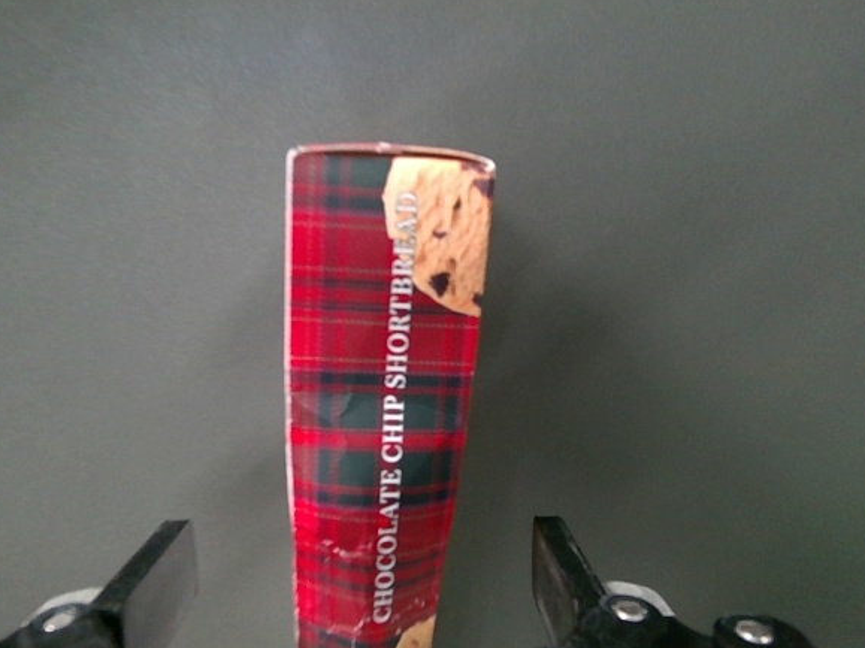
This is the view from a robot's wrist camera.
Wrist image vertical direction from the gripper axis for the box at pixel (386, 418) - up
sideways move to the box at pixel (386, 418) - right: 0.3 in
